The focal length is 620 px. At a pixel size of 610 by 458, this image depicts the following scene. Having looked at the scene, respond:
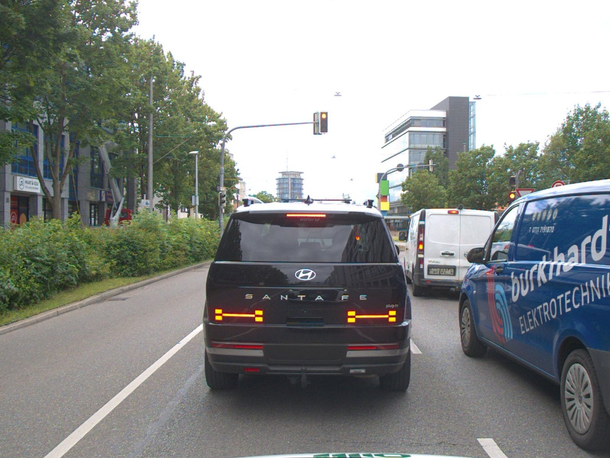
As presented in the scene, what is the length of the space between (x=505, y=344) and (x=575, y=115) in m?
63.1

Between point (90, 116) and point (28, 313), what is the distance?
60.7 feet

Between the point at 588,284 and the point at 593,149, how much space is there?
44.9 m

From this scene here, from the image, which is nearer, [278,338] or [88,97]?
[278,338]

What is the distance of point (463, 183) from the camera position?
6490 centimetres

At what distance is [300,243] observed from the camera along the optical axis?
6930mm

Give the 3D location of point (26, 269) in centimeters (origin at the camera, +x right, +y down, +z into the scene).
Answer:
(-528, 72, 1191)

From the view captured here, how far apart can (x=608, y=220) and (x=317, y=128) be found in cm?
2439

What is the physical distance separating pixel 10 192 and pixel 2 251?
2343cm

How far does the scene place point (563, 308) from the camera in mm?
4697

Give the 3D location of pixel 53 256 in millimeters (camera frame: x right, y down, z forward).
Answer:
(-5153, 533, 12832)

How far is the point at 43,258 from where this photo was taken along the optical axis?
1216 centimetres

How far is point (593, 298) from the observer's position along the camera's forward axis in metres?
4.26

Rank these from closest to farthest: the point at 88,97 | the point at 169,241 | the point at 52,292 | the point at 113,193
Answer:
the point at 52,292, the point at 169,241, the point at 88,97, the point at 113,193

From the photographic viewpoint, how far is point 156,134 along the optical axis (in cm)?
4448

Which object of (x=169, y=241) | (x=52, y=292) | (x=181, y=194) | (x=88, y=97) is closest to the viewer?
(x=52, y=292)

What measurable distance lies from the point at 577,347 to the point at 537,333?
0.77 metres

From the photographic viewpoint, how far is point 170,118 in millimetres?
44540

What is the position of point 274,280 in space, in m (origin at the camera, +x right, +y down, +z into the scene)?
(-0.24, 0.40, 4.97)

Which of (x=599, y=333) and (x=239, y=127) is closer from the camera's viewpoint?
(x=599, y=333)

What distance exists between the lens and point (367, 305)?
16.2 feet

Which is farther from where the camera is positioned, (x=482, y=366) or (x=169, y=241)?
(x=169, y=241)

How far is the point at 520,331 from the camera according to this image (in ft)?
18.8
